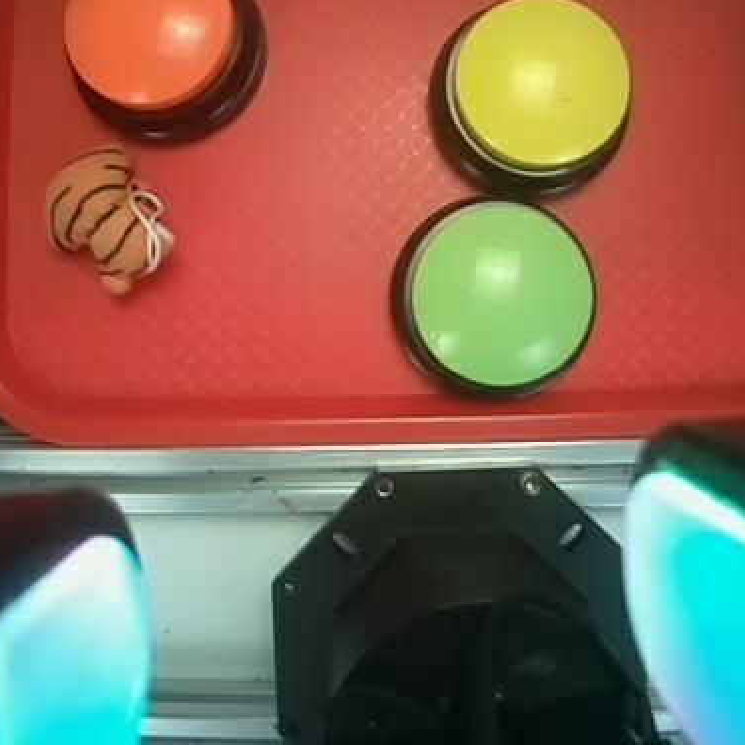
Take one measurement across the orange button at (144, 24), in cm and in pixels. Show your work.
Physical size ≈ 7.1 cm
Endpoints: (64, 24), (234, 24)
Size in pixels = 234 − 64 = 170 px
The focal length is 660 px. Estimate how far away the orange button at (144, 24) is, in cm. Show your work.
Depth = focal length × physical size / size in pixels = 660 × 7.1 / 170 = 27.6 cm
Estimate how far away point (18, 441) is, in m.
0.287
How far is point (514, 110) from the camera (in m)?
0.259
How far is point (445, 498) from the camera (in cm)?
26.7
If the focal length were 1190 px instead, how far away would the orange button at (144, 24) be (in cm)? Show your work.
Depth = focal length × physical size / size in pixels = 1190 × 7.1 / 170 = 49.7 cm
